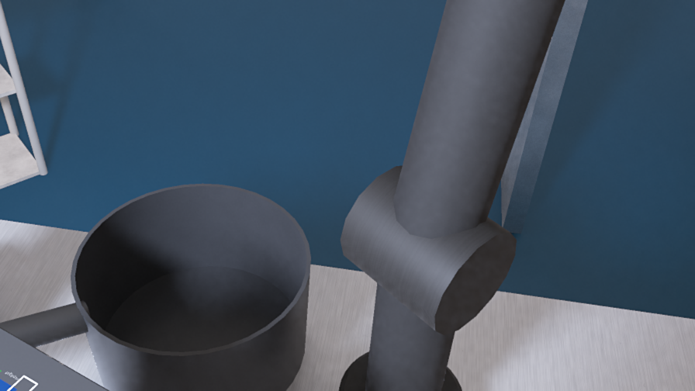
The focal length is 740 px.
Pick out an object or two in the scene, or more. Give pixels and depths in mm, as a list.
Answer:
- pot [188,293]: 633 mm

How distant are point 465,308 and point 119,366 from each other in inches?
9.47

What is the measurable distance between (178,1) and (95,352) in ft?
7.693

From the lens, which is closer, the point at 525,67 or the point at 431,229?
the point at 525,67

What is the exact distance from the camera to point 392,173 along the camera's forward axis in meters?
0.431

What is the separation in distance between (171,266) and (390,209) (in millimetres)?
295

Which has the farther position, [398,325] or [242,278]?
[242,278]

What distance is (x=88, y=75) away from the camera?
2.285 meters

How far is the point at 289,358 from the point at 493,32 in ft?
1.006

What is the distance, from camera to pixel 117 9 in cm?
260.7

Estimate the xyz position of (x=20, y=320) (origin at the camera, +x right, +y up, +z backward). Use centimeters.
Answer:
(-21.2, -8.1, -48.2)

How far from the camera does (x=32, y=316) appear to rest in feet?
1.598

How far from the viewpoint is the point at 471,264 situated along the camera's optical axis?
15.50 inches

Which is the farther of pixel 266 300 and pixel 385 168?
pixel 385 168

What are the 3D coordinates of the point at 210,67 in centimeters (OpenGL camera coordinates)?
(-43.3, 40.4, -235.4)

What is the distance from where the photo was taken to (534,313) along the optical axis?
25.26 inches

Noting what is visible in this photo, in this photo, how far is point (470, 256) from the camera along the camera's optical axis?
0.387 metres

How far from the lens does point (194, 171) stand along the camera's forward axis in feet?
6.449
